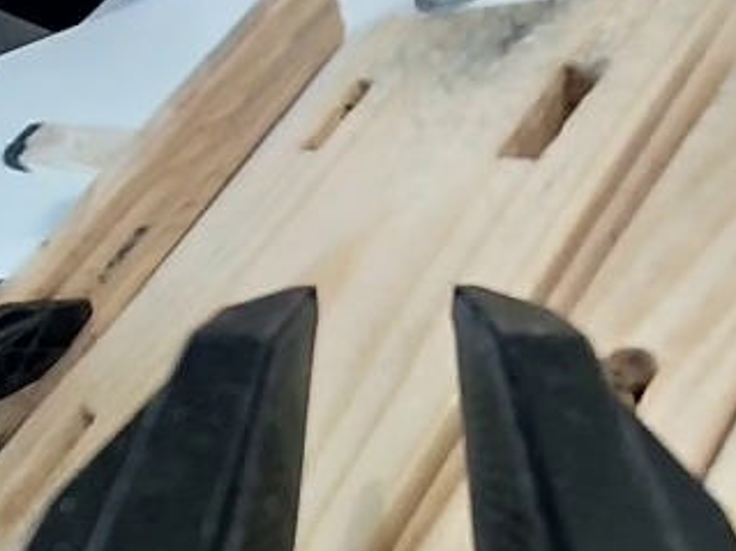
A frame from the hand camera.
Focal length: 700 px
> ok so point (407,33) and point (349,213), which one is further away from the camera in this shot
Answer in a sentence.
Point (407,33) lies farther out.
> How far into the scene is point (550,61), counting from the camera? (Unit: mm) No need to be exact. Tell me briefly.
Around 190 mm.
> Point (377,471) nearer to the lens than point (506,86)? Reply YES or NO.
YES.
> Between point (587,84) and point (647,21), what's the distance? (Unit: mm) No need to be exact. Answer in a sentence.
I'd say 21 mm.
> does the camera sit more than 100 mm from point (647,21)
Reply YES or NO.
YES.
> distance camera point (587,84)
(Unit: mm) No need to be exact. Answer in a sentence.
The camera is 180 mm from point (587,84).
